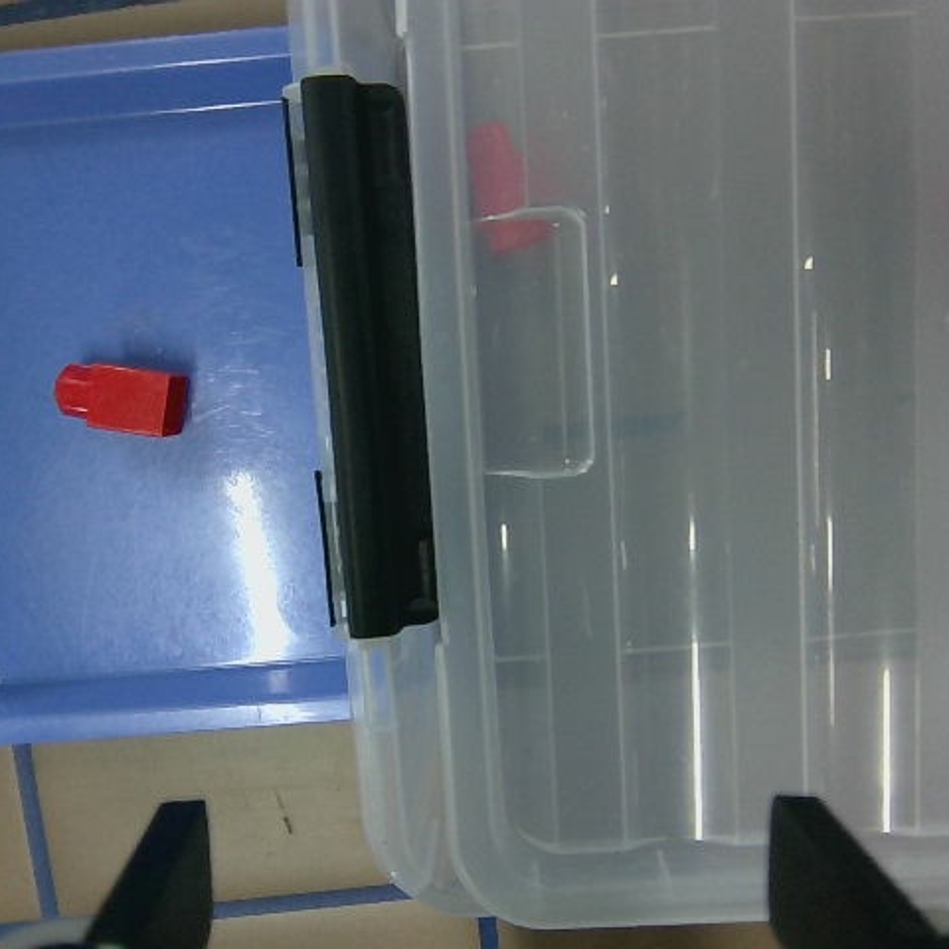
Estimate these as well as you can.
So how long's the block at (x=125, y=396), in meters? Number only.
0.062
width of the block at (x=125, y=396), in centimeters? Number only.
3.2
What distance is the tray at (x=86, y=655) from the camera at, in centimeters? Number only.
47.7
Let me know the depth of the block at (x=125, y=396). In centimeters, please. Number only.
43.4
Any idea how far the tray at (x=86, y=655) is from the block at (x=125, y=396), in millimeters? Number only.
142
